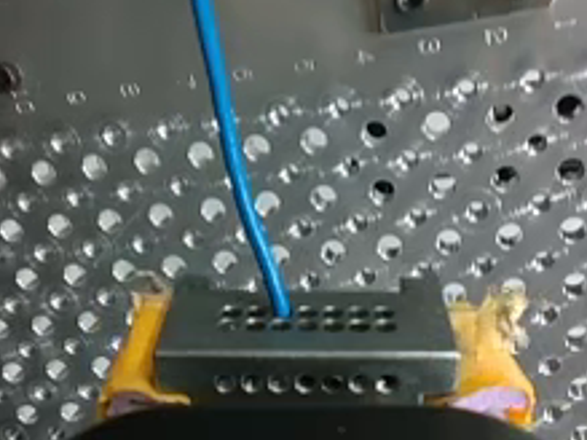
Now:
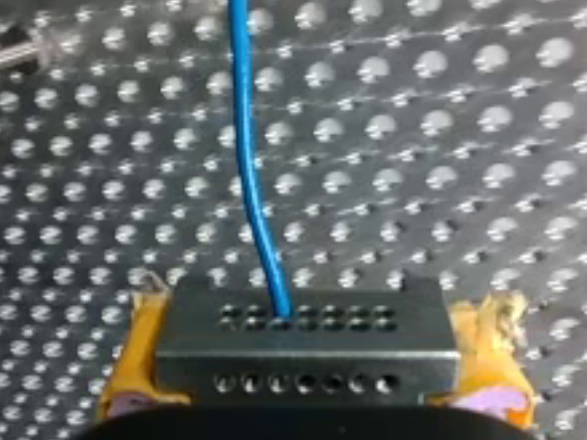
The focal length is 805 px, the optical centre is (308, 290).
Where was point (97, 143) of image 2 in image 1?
out of view
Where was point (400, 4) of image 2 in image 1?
[29, 173]
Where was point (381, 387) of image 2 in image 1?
moved
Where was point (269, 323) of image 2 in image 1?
on the gripper
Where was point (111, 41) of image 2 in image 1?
out of view
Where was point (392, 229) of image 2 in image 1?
[61, 368]
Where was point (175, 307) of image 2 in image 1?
on the gripper
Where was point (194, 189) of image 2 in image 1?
out of view
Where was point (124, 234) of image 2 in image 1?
out of view
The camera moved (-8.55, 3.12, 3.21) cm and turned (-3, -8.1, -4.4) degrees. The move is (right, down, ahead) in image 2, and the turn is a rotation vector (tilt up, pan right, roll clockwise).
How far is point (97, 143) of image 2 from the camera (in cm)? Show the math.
Match in image 1: out of view, so can't triangulate
Estimated depth ≈ 32.9 cm
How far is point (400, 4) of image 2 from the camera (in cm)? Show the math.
Match in image 1: (29, 173)
Lens distortion: small
Without the rotation = (29, 173) rotated by (3, 8.1, 4.4) degrees = (160, 118)
Parallax in x = 160 - 400 = -240 px
Pixels from centre = 160 - 308 = -148 px
Depth = (focal length × move right - pixels from centre × move ahead) / parallax = (805 × (-8.55) - (-148) × 3.21) / (-240) = (-6882.75 - (-475.08)) / (-240) = -6407.67 / (-240) = 26.7 cm
